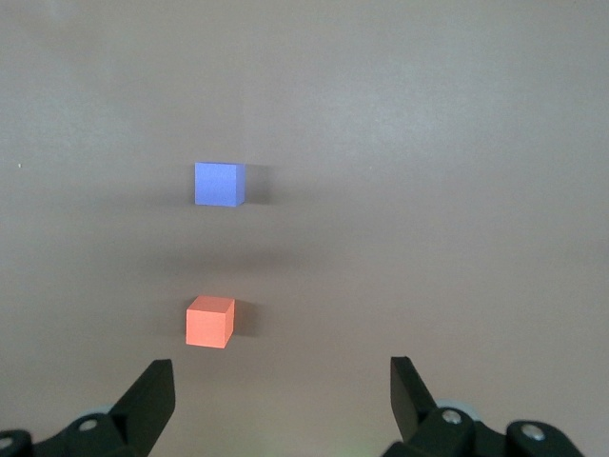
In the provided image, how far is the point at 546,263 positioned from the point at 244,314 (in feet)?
1.641

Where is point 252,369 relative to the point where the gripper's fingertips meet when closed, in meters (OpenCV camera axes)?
(-0.086, 0.189, 0.489)

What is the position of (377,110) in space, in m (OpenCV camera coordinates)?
(0.104, -0.177, 0.545)

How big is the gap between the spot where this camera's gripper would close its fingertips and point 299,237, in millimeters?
433

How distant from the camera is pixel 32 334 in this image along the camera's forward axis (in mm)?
661

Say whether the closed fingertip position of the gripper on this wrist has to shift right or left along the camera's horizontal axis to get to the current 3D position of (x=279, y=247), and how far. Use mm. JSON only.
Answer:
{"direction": "left", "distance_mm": 34}

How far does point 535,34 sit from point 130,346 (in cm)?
81.0

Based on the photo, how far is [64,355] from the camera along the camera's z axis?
0.667m

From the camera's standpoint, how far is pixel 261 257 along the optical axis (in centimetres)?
60.5

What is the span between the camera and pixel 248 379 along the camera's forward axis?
25.87 inches

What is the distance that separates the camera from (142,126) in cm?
56.9

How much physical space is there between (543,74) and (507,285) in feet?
1.049

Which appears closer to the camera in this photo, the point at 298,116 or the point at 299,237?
the point at 298,116

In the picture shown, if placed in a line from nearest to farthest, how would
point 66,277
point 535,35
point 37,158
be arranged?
point 535,35 < point 37,158 < point 66,277

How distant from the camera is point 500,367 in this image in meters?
0.625

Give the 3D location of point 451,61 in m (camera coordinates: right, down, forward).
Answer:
(0.207, -0.242, 0.524)

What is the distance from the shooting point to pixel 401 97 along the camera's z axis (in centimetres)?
53.9

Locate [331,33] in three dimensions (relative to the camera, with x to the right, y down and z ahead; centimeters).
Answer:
(3.5, -28.1, 52.5)

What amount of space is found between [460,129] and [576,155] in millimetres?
178

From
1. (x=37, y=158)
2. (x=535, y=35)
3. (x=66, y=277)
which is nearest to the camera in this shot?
(x=535, y=35)

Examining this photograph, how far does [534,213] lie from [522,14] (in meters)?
0.285

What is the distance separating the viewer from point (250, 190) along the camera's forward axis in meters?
0.582

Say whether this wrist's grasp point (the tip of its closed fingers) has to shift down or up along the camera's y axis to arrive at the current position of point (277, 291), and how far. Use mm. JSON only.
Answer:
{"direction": "down", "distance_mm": 44}

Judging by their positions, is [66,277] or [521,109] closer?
[521,109]

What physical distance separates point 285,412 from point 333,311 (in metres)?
0.218

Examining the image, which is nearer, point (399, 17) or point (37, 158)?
point (399, 17)

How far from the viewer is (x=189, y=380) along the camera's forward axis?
66.4 cm
